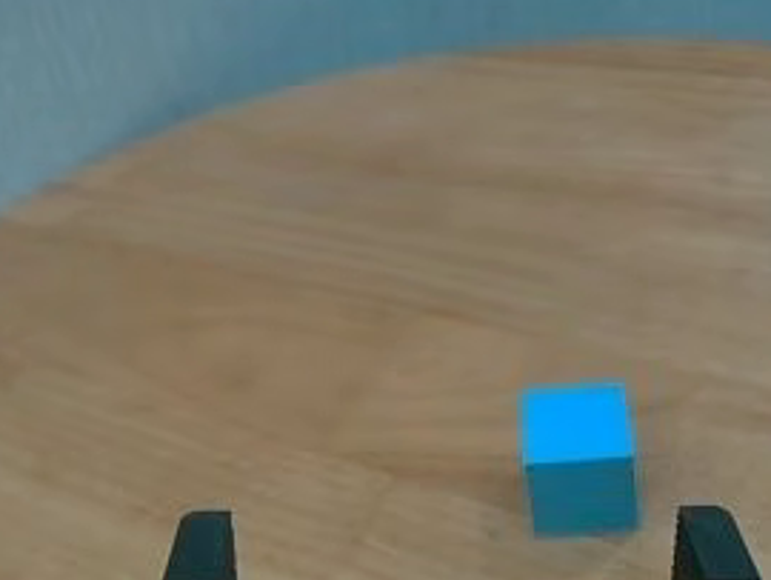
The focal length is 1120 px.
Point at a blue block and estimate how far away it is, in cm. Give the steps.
Pixel: (578, 424)
Edges: (575, 388), (583, 533)
Apparent size = √((583 − 575)² + (533 − 388)²) = 145 px
Actual size ≈ 4.1 cm
Distance from the camera = focal length × actual size ÷ apparent size = 1120 × 4.1 ÷ 145 = 31.7 cm
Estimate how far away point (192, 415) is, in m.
0.393
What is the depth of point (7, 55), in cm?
52.3
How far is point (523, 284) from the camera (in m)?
0.422
